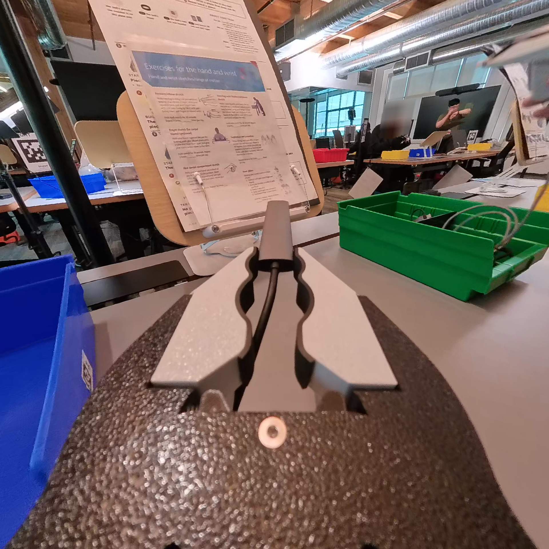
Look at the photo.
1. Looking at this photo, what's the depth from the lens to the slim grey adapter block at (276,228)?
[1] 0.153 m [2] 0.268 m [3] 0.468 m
[1] 0.153 m
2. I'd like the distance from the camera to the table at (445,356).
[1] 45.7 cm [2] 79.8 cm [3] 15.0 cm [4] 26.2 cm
[4] 26.2 cm
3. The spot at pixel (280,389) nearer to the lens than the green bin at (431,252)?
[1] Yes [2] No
[1] Yes
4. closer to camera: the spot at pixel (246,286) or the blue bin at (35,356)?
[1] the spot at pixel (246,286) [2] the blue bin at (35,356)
[1] the spot at pixel (246,286)
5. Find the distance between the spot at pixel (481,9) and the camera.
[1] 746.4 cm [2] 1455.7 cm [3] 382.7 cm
[3] 382.7 cm
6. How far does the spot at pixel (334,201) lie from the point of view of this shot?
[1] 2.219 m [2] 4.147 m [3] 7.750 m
[2] 4.147 m
